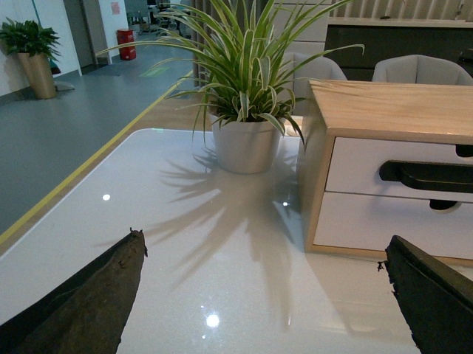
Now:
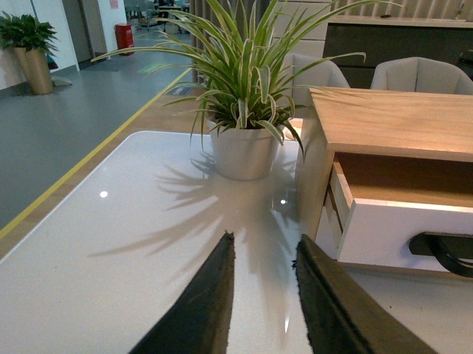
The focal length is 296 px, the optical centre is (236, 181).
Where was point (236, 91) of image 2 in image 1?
[237, 85]
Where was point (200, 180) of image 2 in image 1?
[203, 174]
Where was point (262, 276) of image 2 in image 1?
[265, 263]
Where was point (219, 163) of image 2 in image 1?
[221, 157]
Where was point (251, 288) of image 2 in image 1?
[254, 275]
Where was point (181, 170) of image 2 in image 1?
[183, 165]
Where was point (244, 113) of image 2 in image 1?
[245, 105]
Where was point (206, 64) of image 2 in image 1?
[207, 58]
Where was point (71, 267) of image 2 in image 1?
[76, 256]
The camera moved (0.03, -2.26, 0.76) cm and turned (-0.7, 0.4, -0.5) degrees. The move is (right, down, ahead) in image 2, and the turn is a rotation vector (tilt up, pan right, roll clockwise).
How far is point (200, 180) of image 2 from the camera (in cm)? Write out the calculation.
In image 1: (203, 174)
Lens distortion: small
Corrected for the turn = (203, 174) rotated by (0.7, -0.4, 0.5) degrees = (201, 170)
Shift in y = 170 − 180 = -10 px
Pixels from centre = 170 − 181 = -11 px
Depth = (focal length × move down − pixels from centre × move ahead) / shift = (296 × (-2.26) − (-11) × 0.76) / (-10) = (-668.96 − (-8.36)) / (-10) = -660.6 / (-10) = 66.1 cm
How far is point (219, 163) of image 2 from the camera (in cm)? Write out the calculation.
In image 1: (221, 157)
Lens distortion: small
Corrected for the turn = (221, 157) rotated by (0.7, -0.4, 0.5) degrees = (219, 153)
Shift in y = 153 − 163 = -10 px
Pixels from centre = 153 − 181 = -28 px
Depth = (focal length × move down − pixels from centre × move ahead) / shift = (296 × (-2.26) − (-28) × 0.76) / (-10) = (-668.96 − (-21.28)) / (-10) = -647.68 / (-10) = 64.8 cm
